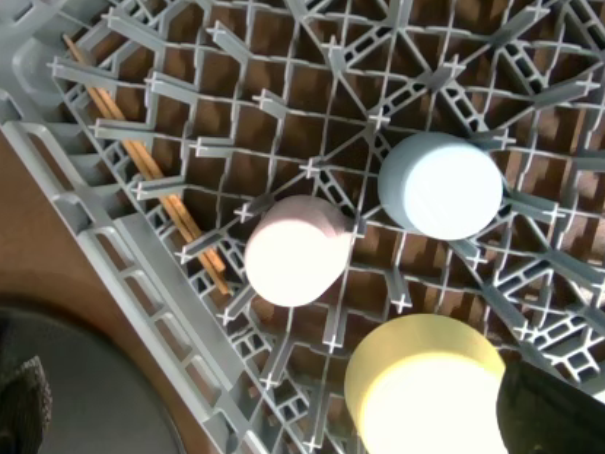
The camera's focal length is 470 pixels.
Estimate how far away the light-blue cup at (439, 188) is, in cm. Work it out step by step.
Actual span ~ 5.9 cm
Endpoints: (427, 234), (454, 137)
Span in the image = sqrt((454 - 427)**2 + (234 - 137)**2) = 101 px
Depth = focal length * actual span / span in the image = 470 * 5.9 / 101 = 27.5 cm
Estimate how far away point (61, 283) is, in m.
0.46
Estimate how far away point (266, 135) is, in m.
0.40
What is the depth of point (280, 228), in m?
0.30
